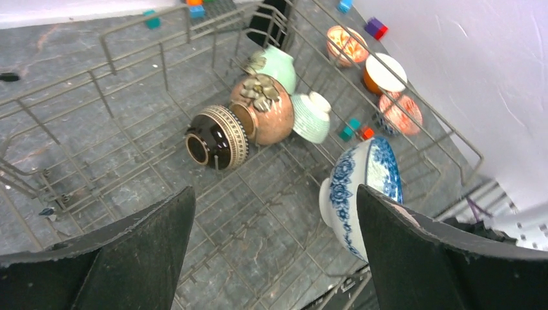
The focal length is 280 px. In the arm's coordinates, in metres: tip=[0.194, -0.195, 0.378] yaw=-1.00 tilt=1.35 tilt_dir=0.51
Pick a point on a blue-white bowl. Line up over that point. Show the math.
Blue-white bowl: pixel (366, 166)
Where the gripper would land: (215, 261)
Error right in the image: about 0.095 m
Error up in the image: about 0.048 m
Image right, in the arm's axes = (cos(yaw), sin(yaw)) = (cos(-1.00), sin(-1.00)) = (0.540, -0.841)
Image up, in the arm's axes = (-sin(yaw), cos(yaw)) = (0.841, 0.540)
Move = error right * image right + error up * image up = 0.095 * (0.540, -0.841) + 0.048 * (0.841, 0.540) = (0.092, -0.054) m
Target = tip + move = (0.194, -0.195) + (0.092, -0.054) = (0.286, -0.249) m
Distance to move = sqrt(0.092^2 + (-0.054)^2) = 0.107 m
Lined up already (within 0.02 m)? 0.107 >= 0.02, so no
